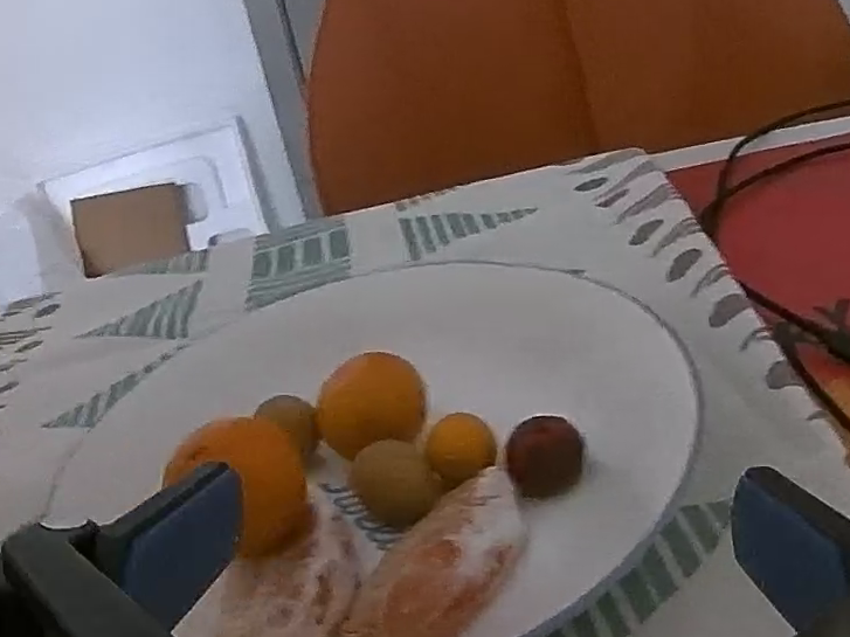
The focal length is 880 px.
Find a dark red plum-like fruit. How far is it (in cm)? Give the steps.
Location: (543, 456)
Edges: (527, 418), (564, 491)
Span in pixels = √((564 − 527)² + (491 − 418)²) = 82 px
True span ≈ 2.5 cm
Depth = focal length × true span / span in pixels = 880 × 2.5 / 82 = 26.8 cm
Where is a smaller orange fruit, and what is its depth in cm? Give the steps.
Location: (461, 448)
Edges: (428, 464), (490, 428)
Span in pixels = √((490 − 428)² + (464 − 428)²) = 72 px
True span ≈ 2.2 cm
Depth = focal length × true span / span in pixels = 880 × 2.2 / 72 = 26.9 cm
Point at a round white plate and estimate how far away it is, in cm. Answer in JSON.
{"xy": [622, 348], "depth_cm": 28.0}
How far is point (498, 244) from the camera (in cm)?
43.7
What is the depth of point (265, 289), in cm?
44.8
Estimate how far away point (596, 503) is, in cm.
23.8
